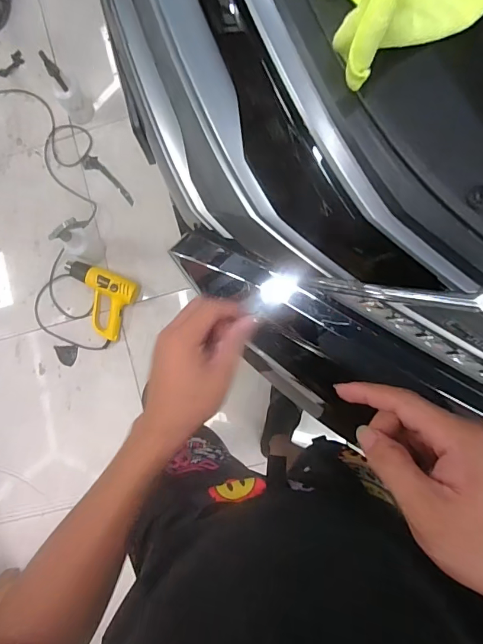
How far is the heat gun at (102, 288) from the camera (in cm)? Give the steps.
Edge pixels: (65, 267), (136, 299)
Real span ≈ 25.2 cm
Span in the image = √((136 − 65)² + (299 − 267)²) = 78 px
Focal length ≈ 430 px
Depth = focal length × real span ÷ span in the image = 430 × 25.2 ÷ 78 = 138.9 cm
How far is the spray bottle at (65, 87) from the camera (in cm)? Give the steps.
Edge pixels: (40, 50), (88, 122)
Real span ≈ 26.2 cm
Span in the image = √((88 − 40)² + (122 − 50)²) = 87 px
Depth = focal length × real span ÷ span in the image = 430 × 26.2 ÷ 87 = 129.5 cm
